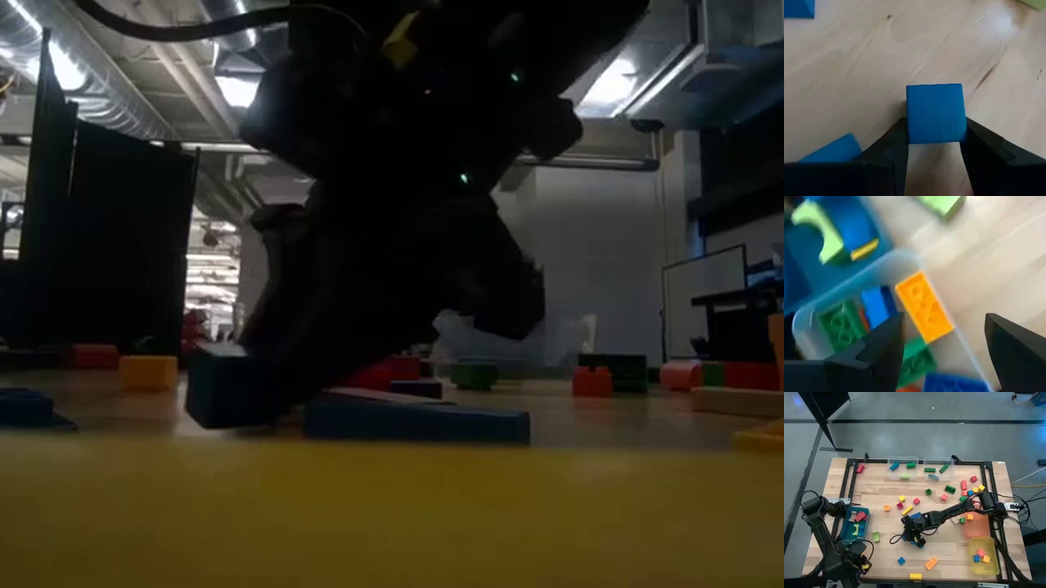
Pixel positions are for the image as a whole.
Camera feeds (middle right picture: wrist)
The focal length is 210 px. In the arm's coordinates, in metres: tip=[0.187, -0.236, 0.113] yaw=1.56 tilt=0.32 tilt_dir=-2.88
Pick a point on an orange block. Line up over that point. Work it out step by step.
Orange block: pixel (925, 307)
Going straight down, the gripper lands at: (940, 301)
Offset right in the image ≈ -0.014 m
Offset up in the image ≈ -0.006 m
Image right, in the arm's axes = (cos(yaw), sin(yaw)) = (cos(1.56), sin(1.56)) = (0.011, 1.000)
Image up, in the arm's axes = (-sin(yaw), cos(yaw)) = (-1.000, 0.011)
Move = offset right × image right + offset up × image up = -0.014 × (0.011, 1.000) + (-0.006) × (-1.000, 0.011) = (0.006, -0.014) m
Goal = tip + move = (0.187, -0.236) + (0.006, -0.014) = (0.193, -0.250) m
Distance to move = √(0.006² + (-0.014)²) = 0.015 m
Lined up to begin with (within 0.02 m)? 0.015 < 0.02, so yes
